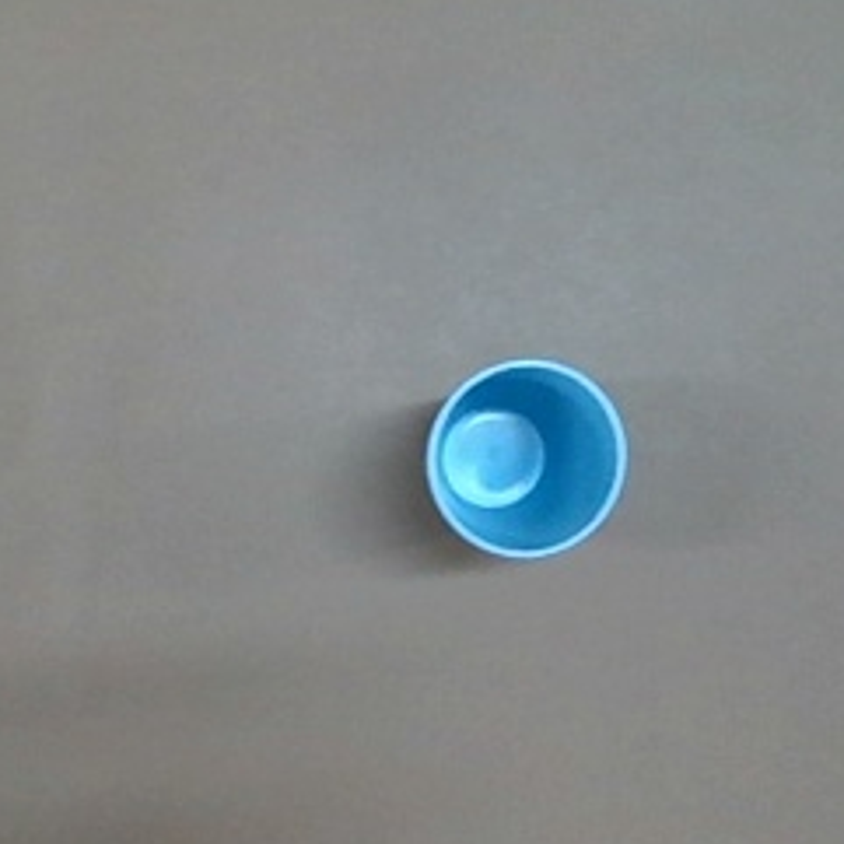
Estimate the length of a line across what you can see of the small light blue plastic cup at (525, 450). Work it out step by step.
Physical size ≈ 8.5 cm
Edge pixels: (525, 362), (525, 558)
Apparent size = 558 - 362 = 196 px
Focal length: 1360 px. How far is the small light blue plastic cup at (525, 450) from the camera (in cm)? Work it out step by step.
Depth = focal length × physical size / apparent size = 1360 × 8.5 / 196 = 59.0 cm
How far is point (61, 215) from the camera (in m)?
0.646
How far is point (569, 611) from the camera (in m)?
0.654
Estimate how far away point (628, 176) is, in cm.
63.0
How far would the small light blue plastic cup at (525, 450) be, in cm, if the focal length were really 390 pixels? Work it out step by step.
Depth = focal length × physical size / apparent size = 390 × 8.5 / 196 = 16.9 cm
